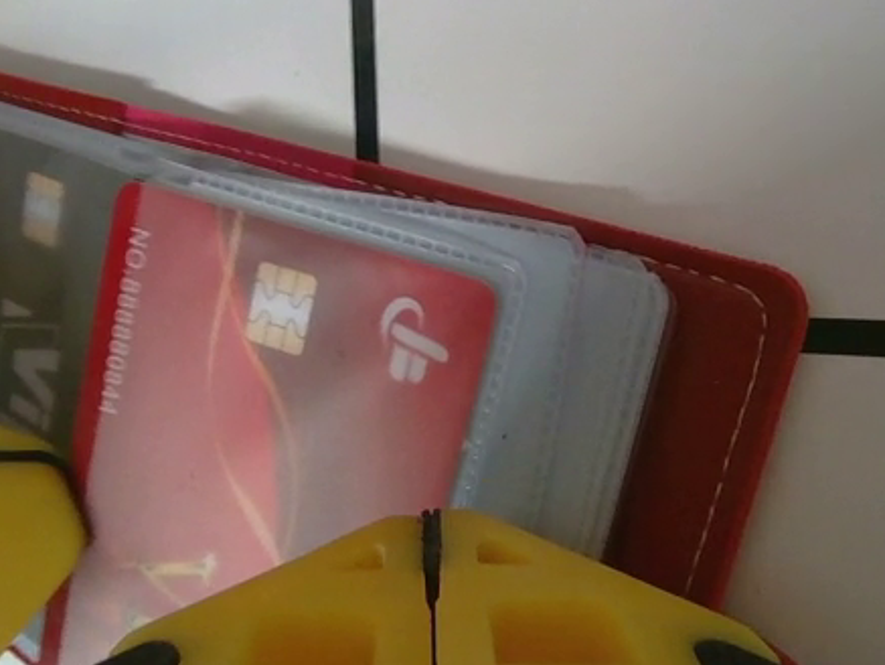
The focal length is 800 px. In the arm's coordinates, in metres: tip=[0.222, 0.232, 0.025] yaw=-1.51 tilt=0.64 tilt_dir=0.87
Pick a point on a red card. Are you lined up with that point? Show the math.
Red card: at (278, 380)
Spot straight below the gripper: (489, 517)
Gap right in the image ≈ -0.023 m
Gap up in the image ≈ 0.019 m
Image right, in the arm's axes = (cos(yaw), sin(yaw)) = (cos(-1.51), sin(-1.51)) = (0.061, -0.998)
Image up, in the arm's axes = (-sin(yaw), cos(yaw)) = (0.998, 0.061)
Move = gap right × image right + gap up × image up = -0.023 × (0.061, -0.998) + 0.019 × (0.998, 0.061) = (0.018, 0.024) m
New position = tip + move = (0.222, 0.232) + (0.018, 0.024) = (0.240, 0.256) m
Length of the move = √(0.018² + 0.024²) = 0.030 m
Lined up (within 0.02 m)? 0.030 ≥ 0.02, so no
